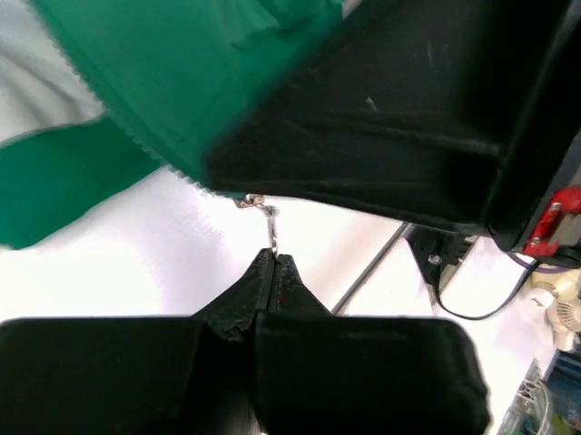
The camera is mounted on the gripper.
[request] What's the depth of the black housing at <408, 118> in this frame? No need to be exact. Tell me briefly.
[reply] The black housing at <408, 118> sits about 9 centimetres away.
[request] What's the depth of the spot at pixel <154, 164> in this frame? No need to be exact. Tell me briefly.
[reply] The spot at pixel <154, 164> sits about 21 centimetres away.
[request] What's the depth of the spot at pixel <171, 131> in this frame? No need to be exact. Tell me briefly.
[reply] The spot at pixel <171, 131> sits about 11 centimetres away.
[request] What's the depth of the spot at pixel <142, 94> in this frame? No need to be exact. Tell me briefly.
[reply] The spot at pixel <142, 94> sits about 10 centimetres away.
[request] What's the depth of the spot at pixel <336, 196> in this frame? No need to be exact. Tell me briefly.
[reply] The spot at pixel <336, 196> sits about 10 centimetres away.
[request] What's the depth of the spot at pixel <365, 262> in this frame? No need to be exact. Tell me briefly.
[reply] The spot at pixel <365, 262> sits about 33 centimetres away.
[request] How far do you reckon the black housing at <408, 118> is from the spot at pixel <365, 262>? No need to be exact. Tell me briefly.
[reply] Looks like 26 centimetres.
